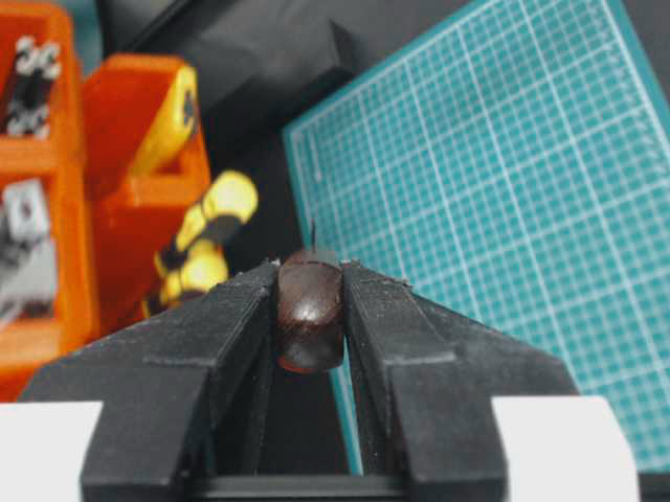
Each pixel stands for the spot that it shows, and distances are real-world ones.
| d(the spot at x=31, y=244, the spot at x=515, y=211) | 0.30 meters |
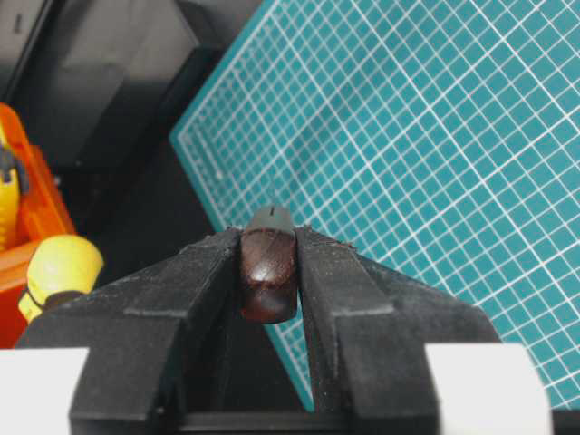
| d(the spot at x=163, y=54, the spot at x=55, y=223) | 0.18 meters |
